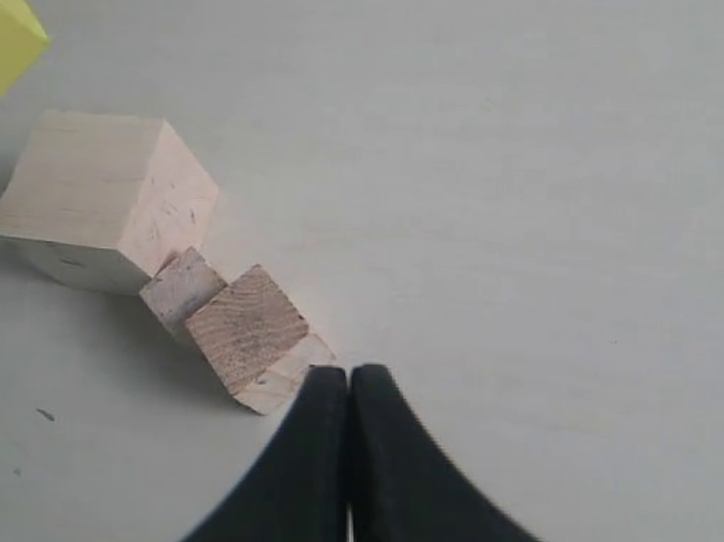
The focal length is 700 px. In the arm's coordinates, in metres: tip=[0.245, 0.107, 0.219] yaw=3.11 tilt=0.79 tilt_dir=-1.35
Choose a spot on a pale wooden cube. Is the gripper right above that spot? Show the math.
Pale wooden cube: pixel (107, 197)
Spot straight below the gripper: (453, 485)
Error right in the picture ≈ -0.164 m
Error up in the picture ≈ 0.135 m
Picture right, in the arm's axes = (cos(yaw), sin(yaw)) = (cos(3.11), sin(3.11)) = (-1.000, 0.032)
Picture up, in the arm's axes = (-sin(yaw), cos(yaw)) = (-0.032, -1.000)
Move = error right × picture right + error up × picture up = -0.164 × (-1.000, 0.032) + 0.135 × (-0.032, -1.000) = (0.160, -0.140) m
Goal = tip + move = (0.245, 0.107) + (0.160, -0.140) = (0.405, -0.033) m
Distance to move = √(0.160² + (-0.140)²) = 0.213 m
Lined up (within 0.02 m)? 0.213 ≥ 0.02, so no
